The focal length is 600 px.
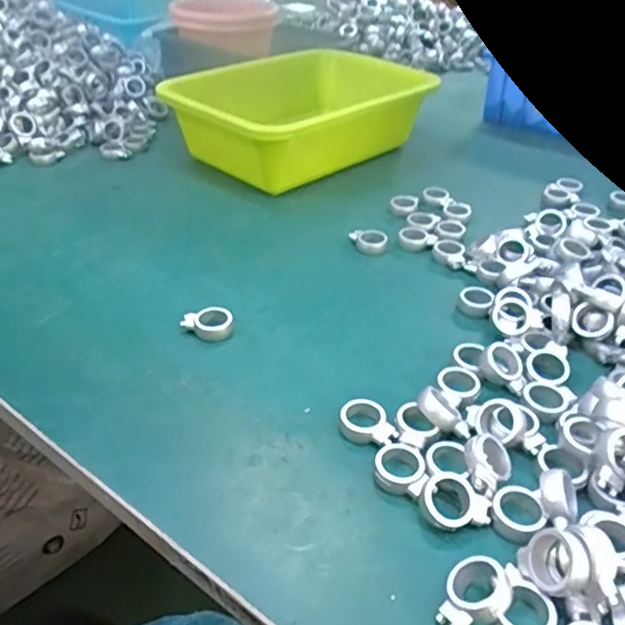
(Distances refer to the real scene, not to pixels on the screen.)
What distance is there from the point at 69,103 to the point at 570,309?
614mm

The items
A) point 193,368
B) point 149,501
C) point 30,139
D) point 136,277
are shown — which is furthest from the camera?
point 30,139

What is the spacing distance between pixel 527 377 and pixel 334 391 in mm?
119

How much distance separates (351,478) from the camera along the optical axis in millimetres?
312

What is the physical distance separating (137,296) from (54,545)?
658mm

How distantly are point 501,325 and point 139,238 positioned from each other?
30.7cm

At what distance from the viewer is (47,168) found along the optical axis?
613mm

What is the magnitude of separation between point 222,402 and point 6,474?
0.643 metres

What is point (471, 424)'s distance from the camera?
1.094 feet

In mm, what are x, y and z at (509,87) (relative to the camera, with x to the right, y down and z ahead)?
(244, -279, 740)

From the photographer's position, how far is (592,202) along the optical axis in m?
0.581

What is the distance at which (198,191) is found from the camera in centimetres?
58.7

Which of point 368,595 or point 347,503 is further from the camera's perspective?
point 347,503

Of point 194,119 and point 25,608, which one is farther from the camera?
point 25,608

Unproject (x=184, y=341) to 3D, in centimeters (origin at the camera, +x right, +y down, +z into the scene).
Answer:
(-8.5, 2.0, 39.8)

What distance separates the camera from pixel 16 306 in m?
0.420

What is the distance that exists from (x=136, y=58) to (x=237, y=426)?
2.329 ft

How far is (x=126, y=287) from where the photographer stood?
1.460ft

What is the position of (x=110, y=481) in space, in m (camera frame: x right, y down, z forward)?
(-0.104, 0.087, 0.307)

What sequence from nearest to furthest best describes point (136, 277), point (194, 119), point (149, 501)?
point (149, 501)
point (136, 277)
point (194, 119)

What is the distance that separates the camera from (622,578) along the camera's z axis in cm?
25.0

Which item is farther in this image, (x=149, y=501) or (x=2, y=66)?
(x=2, y=66)

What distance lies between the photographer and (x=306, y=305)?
0.435 meters
